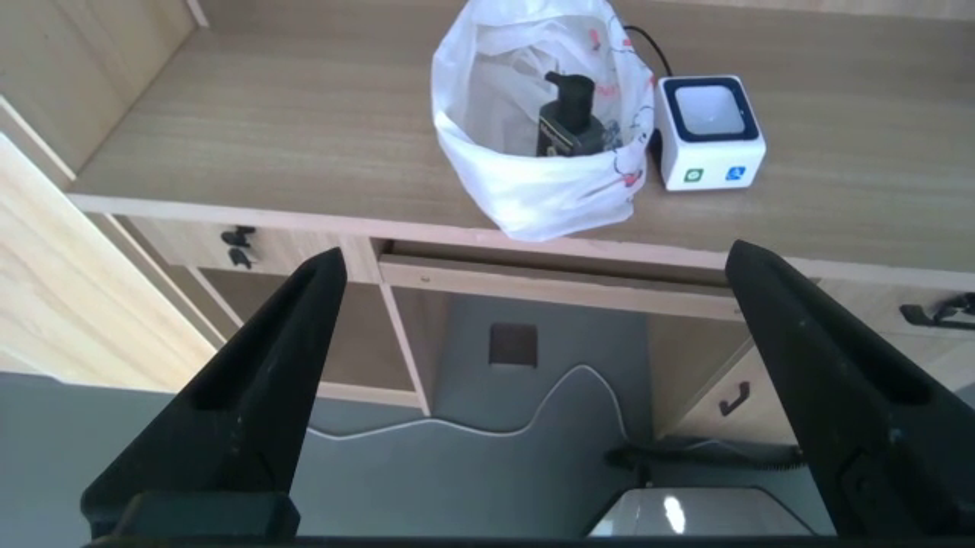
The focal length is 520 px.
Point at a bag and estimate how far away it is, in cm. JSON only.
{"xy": [526, 168], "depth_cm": 42.1}
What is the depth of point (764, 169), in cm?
56.4
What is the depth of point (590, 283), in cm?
58.7
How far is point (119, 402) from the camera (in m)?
1.164
